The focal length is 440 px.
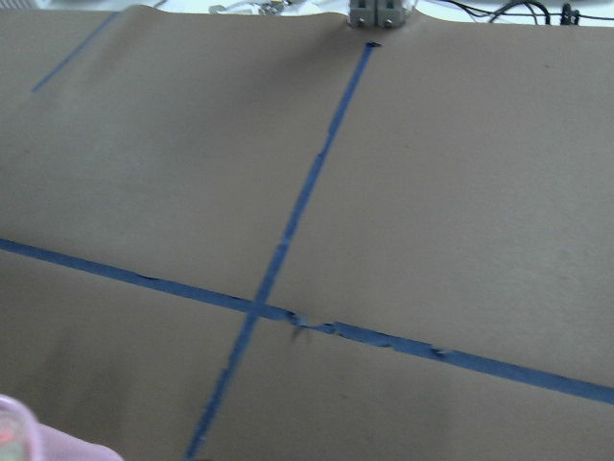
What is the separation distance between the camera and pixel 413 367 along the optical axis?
261mm

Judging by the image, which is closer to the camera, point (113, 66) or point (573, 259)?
point (573, 259)

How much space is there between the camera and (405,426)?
9.66 inches

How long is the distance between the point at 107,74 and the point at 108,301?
0.810ft

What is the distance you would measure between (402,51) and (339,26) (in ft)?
0.234

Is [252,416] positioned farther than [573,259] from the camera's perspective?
No

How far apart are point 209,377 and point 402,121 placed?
0.785 ft

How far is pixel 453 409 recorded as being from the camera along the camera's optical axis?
0.247 m

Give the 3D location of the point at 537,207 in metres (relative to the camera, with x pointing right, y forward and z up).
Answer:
(0.157, 0.303, 0.014)

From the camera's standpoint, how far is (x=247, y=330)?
0.285m

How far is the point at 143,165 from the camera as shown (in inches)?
14.53

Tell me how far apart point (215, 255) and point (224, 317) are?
0.155 feet

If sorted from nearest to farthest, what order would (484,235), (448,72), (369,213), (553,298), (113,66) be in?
(553,298), (484,235), (369,213), (448,72), (113,66)

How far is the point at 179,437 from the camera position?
0.258 meters

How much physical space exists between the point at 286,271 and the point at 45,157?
0.818ft

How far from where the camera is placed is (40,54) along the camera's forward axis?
1.543ft

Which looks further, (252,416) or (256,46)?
(256,46)

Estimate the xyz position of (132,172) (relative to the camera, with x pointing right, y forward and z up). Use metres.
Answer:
(-0.145, 0.367, 0.047)

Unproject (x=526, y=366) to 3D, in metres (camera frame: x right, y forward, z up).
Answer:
(0.125, 0.253, -0.078)

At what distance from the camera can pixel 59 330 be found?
0.302 metres

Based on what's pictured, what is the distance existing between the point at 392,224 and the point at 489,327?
0.299 feet

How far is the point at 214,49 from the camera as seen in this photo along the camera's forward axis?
0.434 meters

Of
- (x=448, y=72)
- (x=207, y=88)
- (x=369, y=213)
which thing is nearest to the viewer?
(x=369, y=213)
